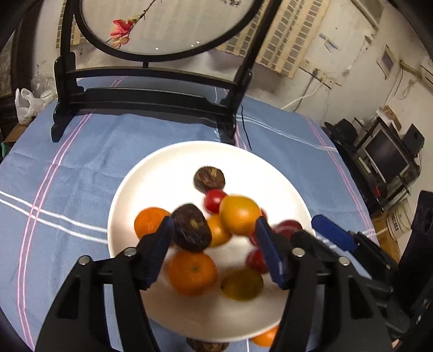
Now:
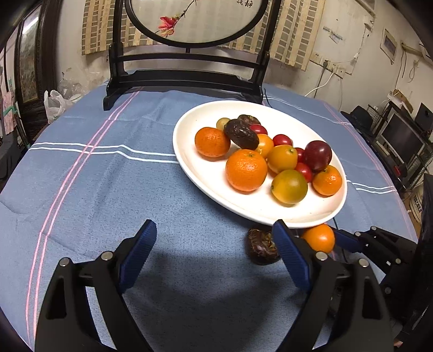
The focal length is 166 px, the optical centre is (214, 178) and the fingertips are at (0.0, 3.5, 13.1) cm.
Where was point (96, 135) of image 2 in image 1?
[40, 190]
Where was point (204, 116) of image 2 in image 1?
[154, 171]
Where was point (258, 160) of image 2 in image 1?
[203, 273]
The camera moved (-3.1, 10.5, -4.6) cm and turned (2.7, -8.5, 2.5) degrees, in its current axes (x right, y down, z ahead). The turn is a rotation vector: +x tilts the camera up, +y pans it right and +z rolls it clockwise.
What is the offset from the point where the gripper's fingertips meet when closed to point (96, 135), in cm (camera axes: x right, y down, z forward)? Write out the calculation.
Match in image 1: (40, 190)
Lens distortion: too large to triangulate
Depth ≈ 21.5 cm
Right of the camera ≈ -19.2 cm
Down from the camera ≈ -6.9 cm
Offset = (right, down, depth) - fingertips = (-19.2, -6.9, 21.5) - (0.0, 3.5, 13.1) = (-19.2, -10.4, 8.4) cm
Between the fingers? no
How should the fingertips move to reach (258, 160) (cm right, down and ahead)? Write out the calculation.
Match in image 1: (203, 273)
Lens distortion: too large to triangulate
Depth ≈ 16.5 cm
Right of the camera = (x - centre x) × depth / focal length = (258 - 214) × 16.5 / 166 = 4.4 cm
Down from the camera = (y - centre y) × depth / focal length = (160 - 178) × 16.5 / 166 = -1.8 cm
Offset = (right, down, depth) - fingertips = (4.4, -1.8, 16.5) - (0.0, 3.5, 13.1) = (4.4, -5.3, 3.4) cm
Between the fingers? no
